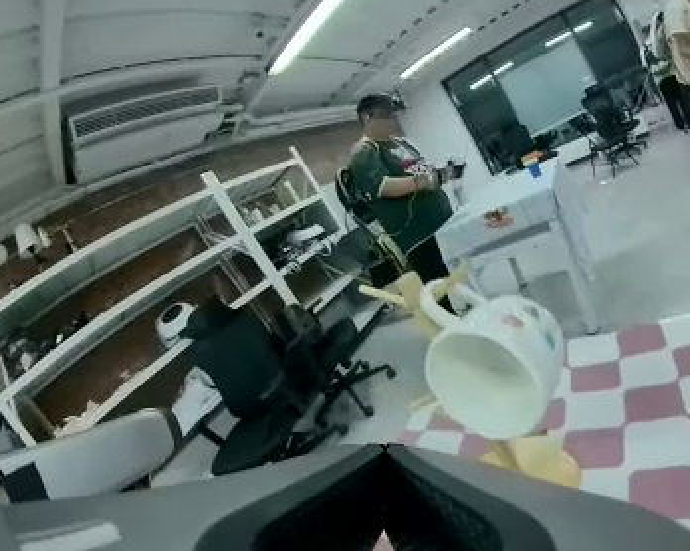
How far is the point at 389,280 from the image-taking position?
2.69m

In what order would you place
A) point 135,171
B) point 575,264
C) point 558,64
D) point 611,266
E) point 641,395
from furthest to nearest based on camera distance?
point 558,64 > point 135,171 > point 611,266 > point 575,264 > point 641,395

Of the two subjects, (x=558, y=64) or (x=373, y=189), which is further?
(x=558, y=64)

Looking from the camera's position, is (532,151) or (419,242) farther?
(532,151)

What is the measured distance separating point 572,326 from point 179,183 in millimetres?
3348

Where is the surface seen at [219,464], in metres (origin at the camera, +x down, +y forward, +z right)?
(0.955, 1.336, -0.679)

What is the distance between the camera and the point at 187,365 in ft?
7.28

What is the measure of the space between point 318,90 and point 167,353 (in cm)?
377.5

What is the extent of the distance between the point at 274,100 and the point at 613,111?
4501mm

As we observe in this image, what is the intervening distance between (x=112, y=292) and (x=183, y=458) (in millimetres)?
1421

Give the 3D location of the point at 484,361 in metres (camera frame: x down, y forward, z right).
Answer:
(0.066, 0.208, 0.108)

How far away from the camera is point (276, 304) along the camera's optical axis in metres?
2.78

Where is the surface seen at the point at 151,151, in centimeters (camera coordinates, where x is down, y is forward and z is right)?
(-109.9, 238.6, -171.1)

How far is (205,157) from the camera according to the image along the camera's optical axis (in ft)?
9.75

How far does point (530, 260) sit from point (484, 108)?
12.151ft

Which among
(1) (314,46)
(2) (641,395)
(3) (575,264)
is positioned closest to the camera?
(2) (641,395)

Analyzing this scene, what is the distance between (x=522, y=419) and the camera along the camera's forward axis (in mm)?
179

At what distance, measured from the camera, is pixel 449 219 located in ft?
5.33

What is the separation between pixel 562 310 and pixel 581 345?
4.265 feet

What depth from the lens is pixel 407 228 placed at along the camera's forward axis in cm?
161.9

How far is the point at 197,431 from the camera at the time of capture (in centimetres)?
151.6

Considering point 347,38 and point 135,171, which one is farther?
point 347,38

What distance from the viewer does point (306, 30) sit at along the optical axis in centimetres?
197.4
